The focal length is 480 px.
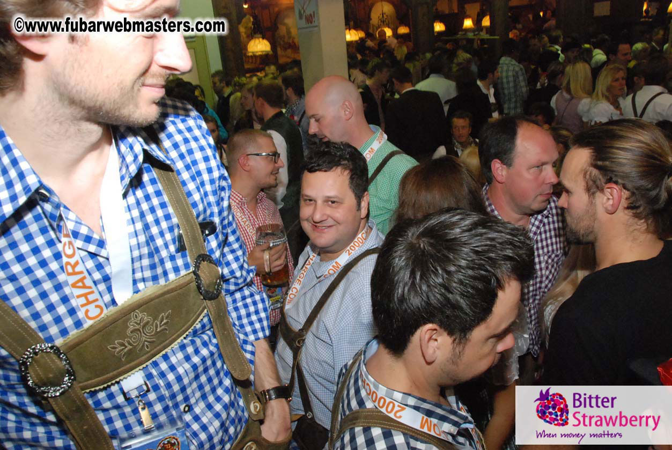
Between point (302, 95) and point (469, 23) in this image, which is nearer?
point (302, 95)

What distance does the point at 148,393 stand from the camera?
1191 mm

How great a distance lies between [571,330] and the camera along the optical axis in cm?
173

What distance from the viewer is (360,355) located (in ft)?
5.02

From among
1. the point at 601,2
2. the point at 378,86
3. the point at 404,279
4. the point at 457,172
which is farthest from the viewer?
the point at 601,2

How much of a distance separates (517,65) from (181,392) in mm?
8041

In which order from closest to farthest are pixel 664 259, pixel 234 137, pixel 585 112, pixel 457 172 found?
pixel 664 259, pixel 457 172, pixel 234 137, pixel 585 112

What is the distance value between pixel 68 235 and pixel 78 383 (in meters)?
0.34

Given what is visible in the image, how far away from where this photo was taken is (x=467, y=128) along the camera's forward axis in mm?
5250

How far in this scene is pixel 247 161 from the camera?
350 centimetres

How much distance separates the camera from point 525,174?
284 cm

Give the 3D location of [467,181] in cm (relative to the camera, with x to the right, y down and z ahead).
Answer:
(68, -23, 248)

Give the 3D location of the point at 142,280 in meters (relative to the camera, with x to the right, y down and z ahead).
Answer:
(-0.50, 0.14, 1.23)

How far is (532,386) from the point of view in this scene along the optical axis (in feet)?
6.38

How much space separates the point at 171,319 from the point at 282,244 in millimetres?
1503

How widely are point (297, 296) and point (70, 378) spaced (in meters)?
1.36

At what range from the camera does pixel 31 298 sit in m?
1.04

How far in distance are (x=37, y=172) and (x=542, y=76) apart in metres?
9.56

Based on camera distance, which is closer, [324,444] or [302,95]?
[324,444]

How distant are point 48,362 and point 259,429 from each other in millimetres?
705

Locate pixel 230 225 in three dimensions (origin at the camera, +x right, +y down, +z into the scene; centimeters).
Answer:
(-35, 0, 157)

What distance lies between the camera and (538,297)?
9.18ft

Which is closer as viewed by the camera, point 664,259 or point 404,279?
point 404,279
